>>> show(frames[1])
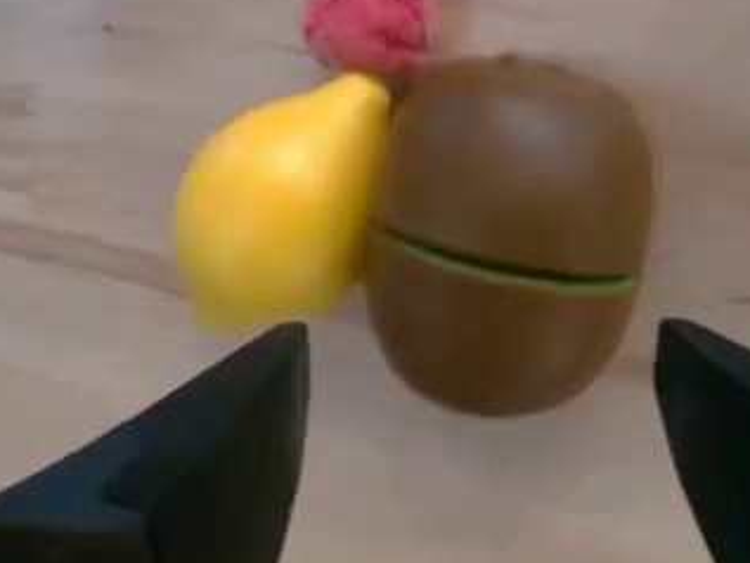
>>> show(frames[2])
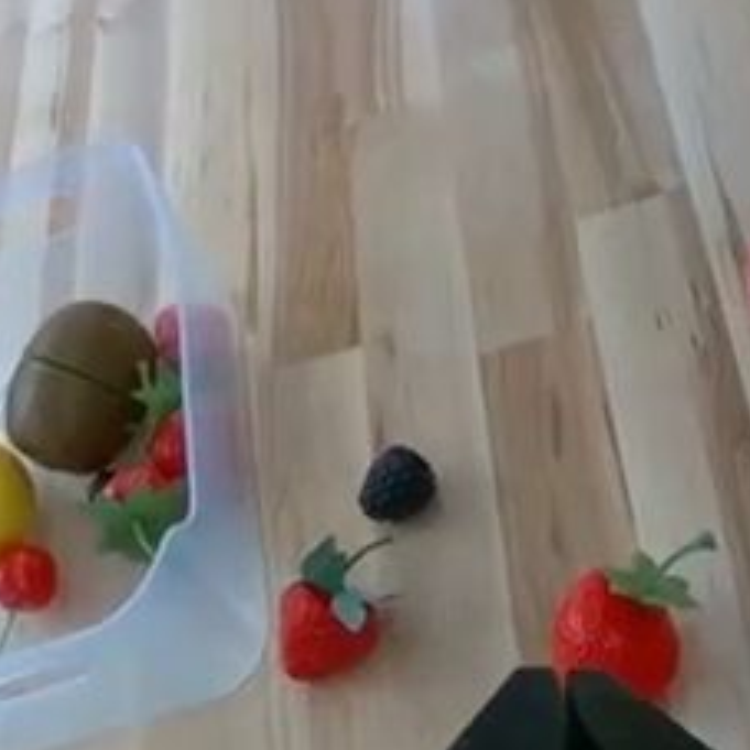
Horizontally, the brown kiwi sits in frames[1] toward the right.
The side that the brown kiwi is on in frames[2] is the left.
